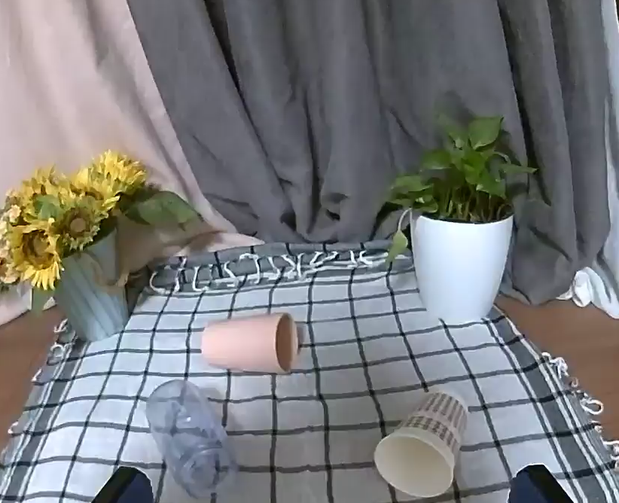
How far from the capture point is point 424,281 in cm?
62.6

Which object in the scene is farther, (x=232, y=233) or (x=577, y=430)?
(x=232, y=233)

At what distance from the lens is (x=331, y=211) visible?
745mm

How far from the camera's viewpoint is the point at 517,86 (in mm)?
578

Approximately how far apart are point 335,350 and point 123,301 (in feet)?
1.179

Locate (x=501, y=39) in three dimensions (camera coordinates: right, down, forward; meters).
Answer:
(0.252, -0.302, 0.551)

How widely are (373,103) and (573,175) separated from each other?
11.66 inches

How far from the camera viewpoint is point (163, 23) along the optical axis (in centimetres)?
61.8

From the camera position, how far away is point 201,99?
0.663 meters

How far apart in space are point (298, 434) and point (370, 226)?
0.384 m

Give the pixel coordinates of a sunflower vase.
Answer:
(76, 246)

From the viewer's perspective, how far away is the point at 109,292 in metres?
0.666

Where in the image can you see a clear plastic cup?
(193, 438)

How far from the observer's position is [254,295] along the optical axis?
2.435 feet

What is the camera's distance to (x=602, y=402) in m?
0.442

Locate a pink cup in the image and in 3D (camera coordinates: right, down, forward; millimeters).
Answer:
[251,342], at (-69, 105, 533)

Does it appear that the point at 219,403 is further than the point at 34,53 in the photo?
No

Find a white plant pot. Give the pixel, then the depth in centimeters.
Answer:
[460,269], 57.3 centimeters

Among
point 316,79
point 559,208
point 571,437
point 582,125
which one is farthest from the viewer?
point 316,79

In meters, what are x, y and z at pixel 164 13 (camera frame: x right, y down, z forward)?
(-0.213, -0.362, 0.605)

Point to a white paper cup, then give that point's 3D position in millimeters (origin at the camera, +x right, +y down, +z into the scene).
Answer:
(422,446), at (95, 160, 355)

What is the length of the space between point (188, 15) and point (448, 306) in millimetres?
545
